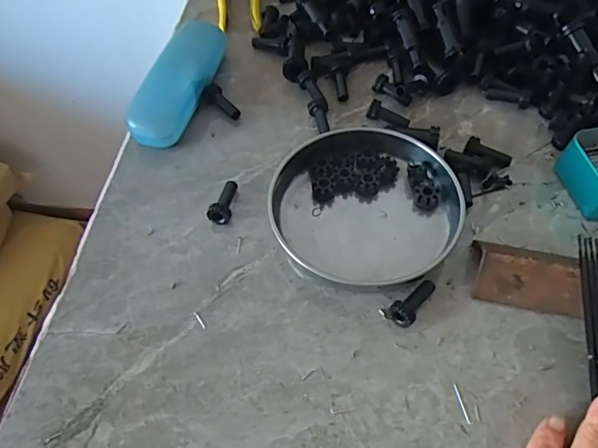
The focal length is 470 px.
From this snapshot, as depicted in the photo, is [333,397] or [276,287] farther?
[276,287]

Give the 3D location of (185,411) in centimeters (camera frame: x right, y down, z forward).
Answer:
(-7.1, 11.7, 29.6)

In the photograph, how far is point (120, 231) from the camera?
374mm

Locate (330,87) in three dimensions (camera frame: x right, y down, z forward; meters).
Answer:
(0.031, -0.134, 0.463)

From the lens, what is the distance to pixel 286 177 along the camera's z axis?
383 mm

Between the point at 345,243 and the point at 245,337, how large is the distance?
0.333 feet

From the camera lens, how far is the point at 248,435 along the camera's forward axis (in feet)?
0.945

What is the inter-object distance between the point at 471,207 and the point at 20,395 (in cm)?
34.6

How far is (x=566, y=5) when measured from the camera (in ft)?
1.479

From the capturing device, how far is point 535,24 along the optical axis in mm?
455

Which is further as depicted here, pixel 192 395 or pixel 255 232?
pixel 255 232

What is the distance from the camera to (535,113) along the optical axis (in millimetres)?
437

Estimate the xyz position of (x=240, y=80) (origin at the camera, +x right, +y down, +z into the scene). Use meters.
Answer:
(-0.058, -0.143, 0.472)

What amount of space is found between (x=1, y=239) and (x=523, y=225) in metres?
1.160

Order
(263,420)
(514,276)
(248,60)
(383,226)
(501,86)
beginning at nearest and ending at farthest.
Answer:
1. (263,420)
2. (514,276)
3. (383,226)
4. (501,86)
5. (248,60)

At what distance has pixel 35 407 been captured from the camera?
0.298m

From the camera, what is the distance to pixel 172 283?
346 mm

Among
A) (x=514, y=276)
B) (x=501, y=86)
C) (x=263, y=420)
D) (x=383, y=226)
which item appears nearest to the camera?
(x=263, y=420)

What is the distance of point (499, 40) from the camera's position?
1.531 ft

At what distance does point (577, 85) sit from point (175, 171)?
36.2 cm

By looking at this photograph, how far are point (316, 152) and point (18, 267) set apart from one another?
108.1 centimetres

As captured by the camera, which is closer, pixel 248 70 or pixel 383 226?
pixel 383 226

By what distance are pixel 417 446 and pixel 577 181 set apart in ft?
0.784
